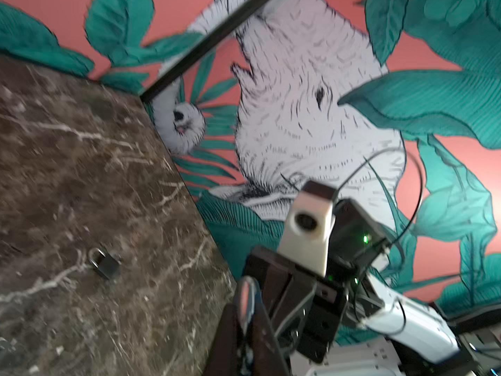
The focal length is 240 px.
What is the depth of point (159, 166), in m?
0.670
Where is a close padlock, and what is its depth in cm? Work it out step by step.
Pixel: (106, 266)
Edge pixels: (88, 252), (116, 274)
Size in the image = sqrt((116 - 88)**2 + (274 - 252)**2) = 36 px
True size ~ 5.6 cm
Distance = focal length * true size / size in the image = 240 * 5.6 / 36 = 37.3 cm
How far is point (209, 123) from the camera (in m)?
0.781
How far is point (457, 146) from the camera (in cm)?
59.9
